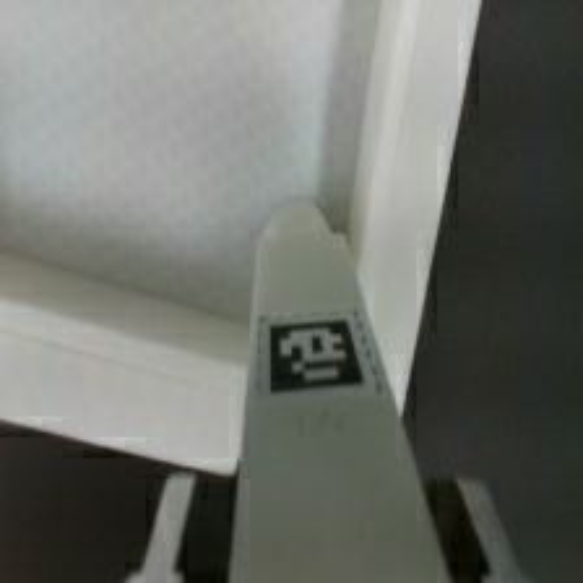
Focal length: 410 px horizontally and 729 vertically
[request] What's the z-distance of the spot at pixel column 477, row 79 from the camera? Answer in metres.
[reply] Roughly 0.171 metres
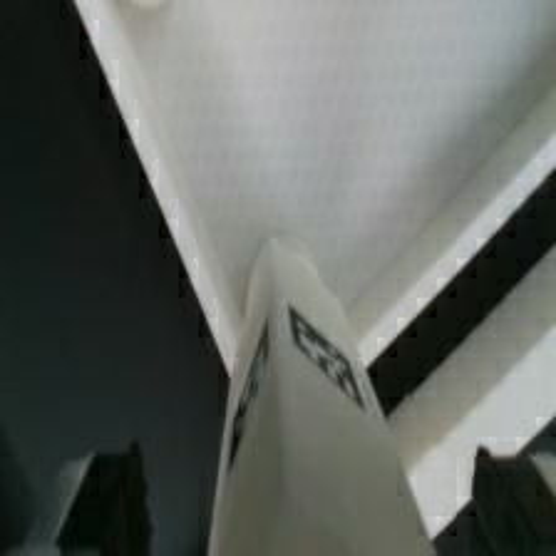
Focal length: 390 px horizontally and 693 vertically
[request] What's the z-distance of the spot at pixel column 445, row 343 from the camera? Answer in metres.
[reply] Roughly 0.186 metres
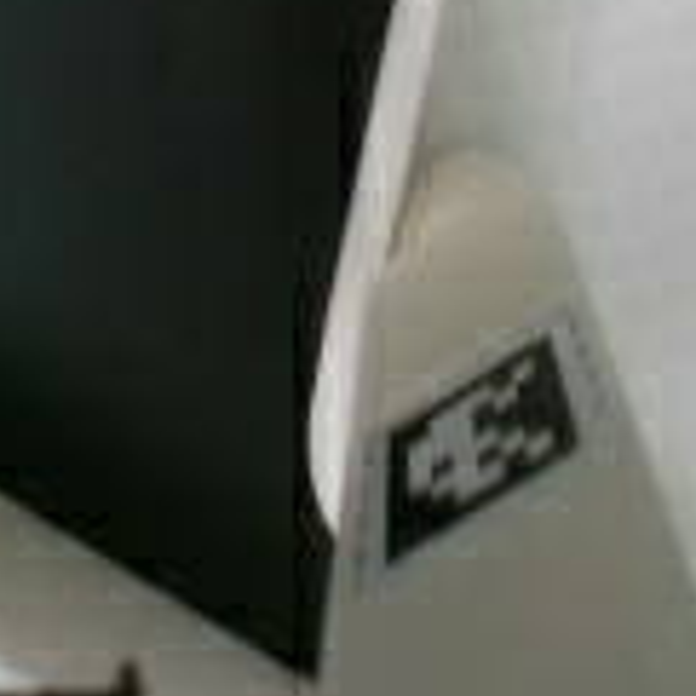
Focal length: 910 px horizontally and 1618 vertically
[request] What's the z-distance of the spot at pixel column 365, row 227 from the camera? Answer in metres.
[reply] Roughly 0.145 metres
